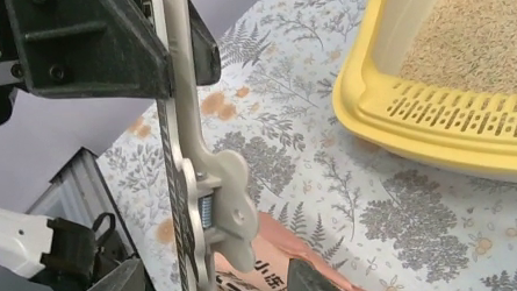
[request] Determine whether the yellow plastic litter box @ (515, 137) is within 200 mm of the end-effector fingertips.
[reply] No.
